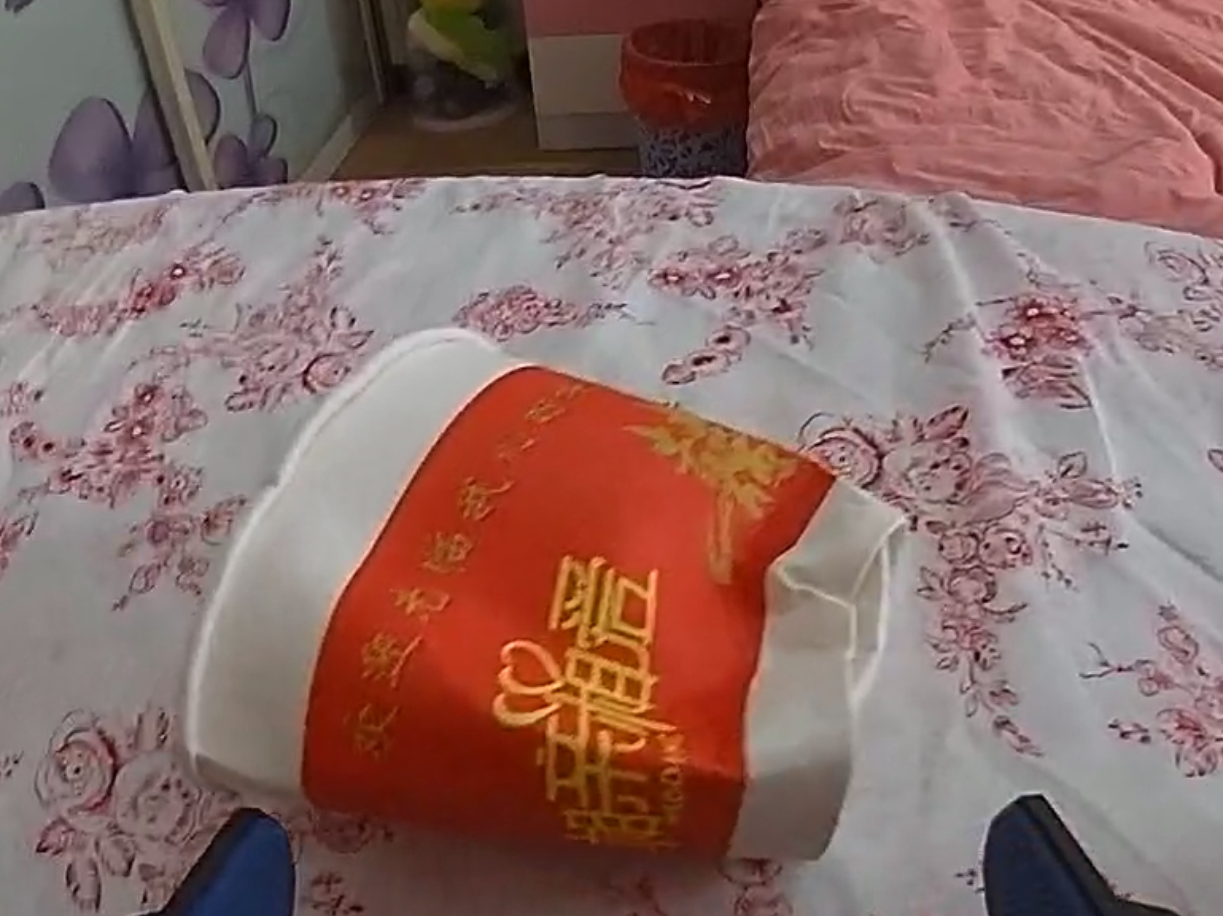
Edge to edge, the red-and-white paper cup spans 3.2 inches.
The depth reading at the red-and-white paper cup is 4.8 inches.
